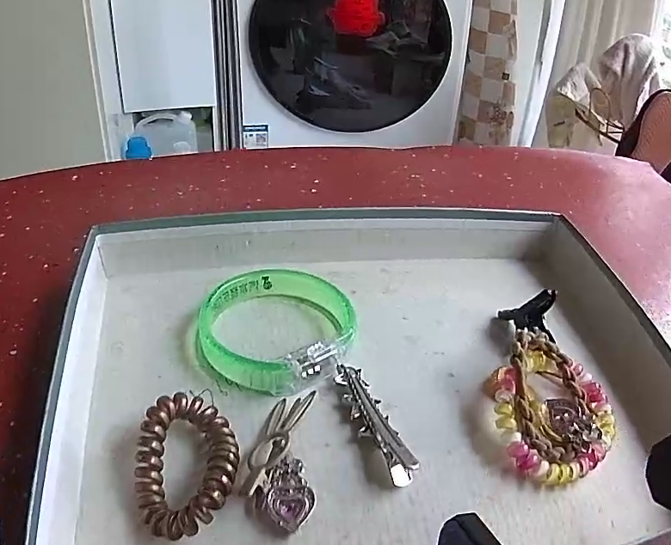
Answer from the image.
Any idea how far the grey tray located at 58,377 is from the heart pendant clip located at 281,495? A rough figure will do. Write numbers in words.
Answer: ten centimetres
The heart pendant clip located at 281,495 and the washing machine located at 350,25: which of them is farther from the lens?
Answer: the washing machine
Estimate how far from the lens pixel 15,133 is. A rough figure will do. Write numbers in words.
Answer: eighty-six centimetres
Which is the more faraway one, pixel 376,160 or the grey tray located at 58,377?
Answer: pixel 376,160
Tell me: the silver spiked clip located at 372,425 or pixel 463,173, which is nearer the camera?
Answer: the silver spiked clip located at 372,425
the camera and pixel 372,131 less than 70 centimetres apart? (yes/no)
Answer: no
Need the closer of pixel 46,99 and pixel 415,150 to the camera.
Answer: pixel 415,150
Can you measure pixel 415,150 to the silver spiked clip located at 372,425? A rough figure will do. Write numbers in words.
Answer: thirty-two centimetres
